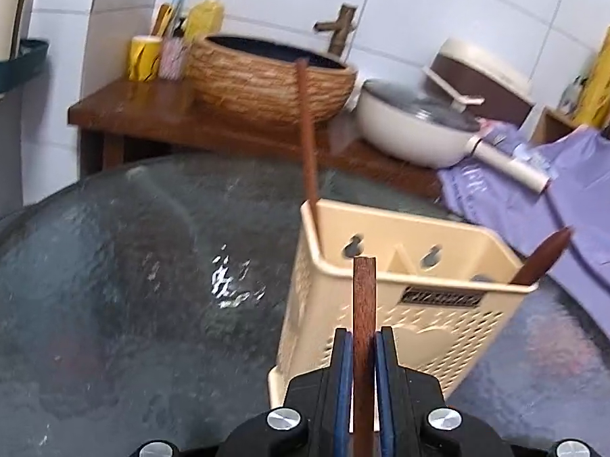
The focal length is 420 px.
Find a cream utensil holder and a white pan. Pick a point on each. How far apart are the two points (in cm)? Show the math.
Cream utensil holder: pixel (447, 297), depth: about 22.8 cm
White pan: pixel (413, 126), depth: about 80.9 cm
Gap in the image plane: about 25.3 cm
Depth gap = 80.9 - 22.8 = 58.1 cm
Straight-line distance = sqrt(gap in the image plane^2 + depth gap^2) = sqrt(25.3^2 + 58.1^2) = 63.4 cm
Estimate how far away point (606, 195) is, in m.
0.925
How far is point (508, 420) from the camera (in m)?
0.346
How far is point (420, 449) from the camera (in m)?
0.074
